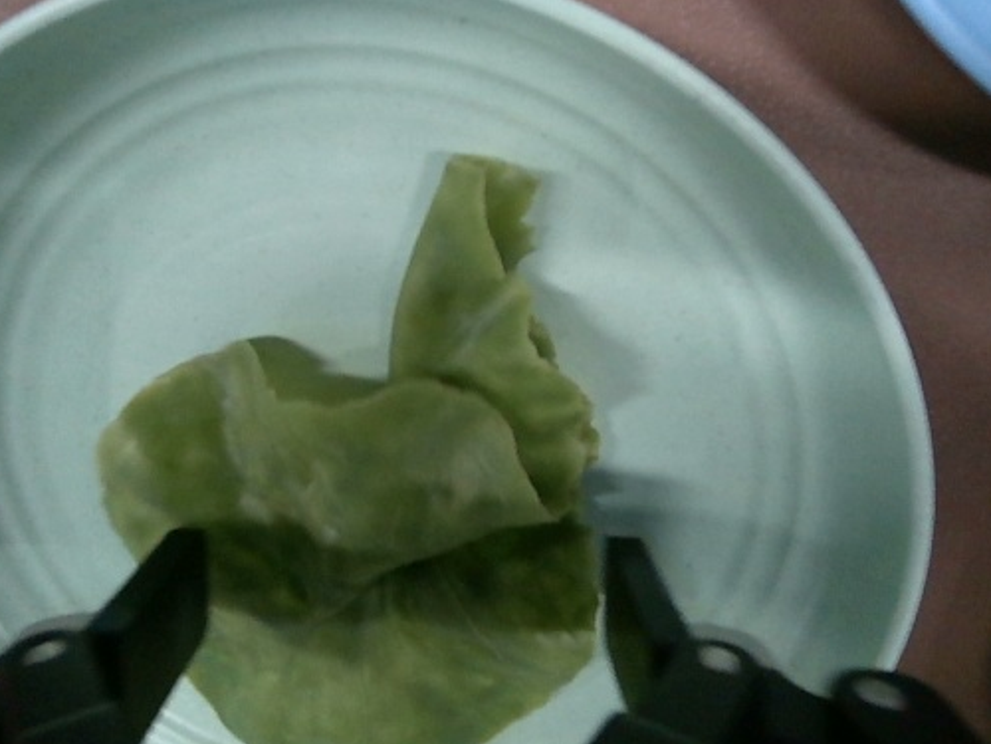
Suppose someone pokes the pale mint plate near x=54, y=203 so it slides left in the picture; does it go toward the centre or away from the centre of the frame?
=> Away from the centre
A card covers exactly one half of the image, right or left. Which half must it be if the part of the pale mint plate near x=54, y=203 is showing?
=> Right
